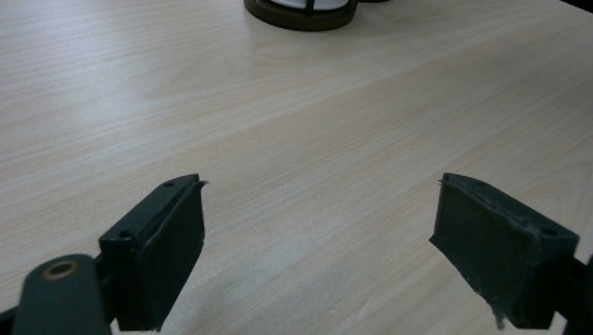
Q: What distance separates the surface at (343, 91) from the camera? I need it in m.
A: Approximately 0.210m.
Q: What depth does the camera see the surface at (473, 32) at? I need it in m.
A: Approximately 0.299m.
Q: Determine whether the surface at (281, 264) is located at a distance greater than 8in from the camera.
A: No.
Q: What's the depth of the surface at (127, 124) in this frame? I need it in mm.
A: Approximately 167mm.
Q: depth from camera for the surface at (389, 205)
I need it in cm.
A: Approximately 15.2cm.
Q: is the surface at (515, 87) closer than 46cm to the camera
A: Yes.
